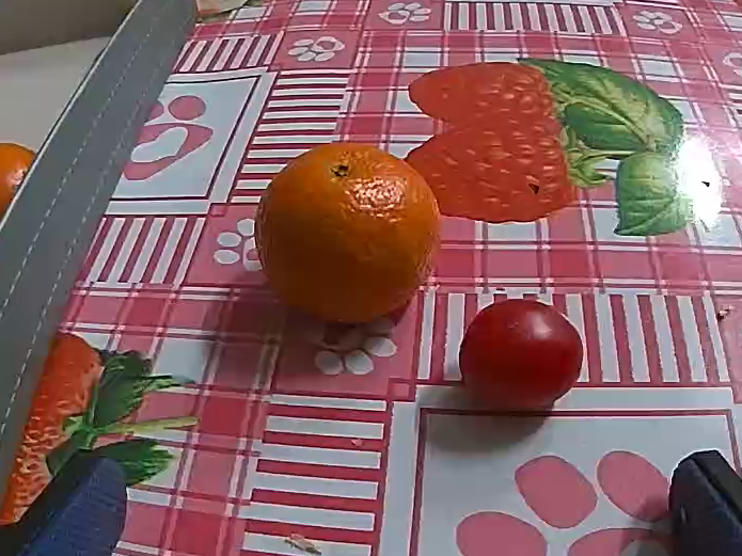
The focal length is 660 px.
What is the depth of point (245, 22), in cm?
25.0
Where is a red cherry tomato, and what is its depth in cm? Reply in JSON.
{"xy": [519, 353], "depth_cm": 11.9}
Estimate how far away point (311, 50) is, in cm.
22.6
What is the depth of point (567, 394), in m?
0.13
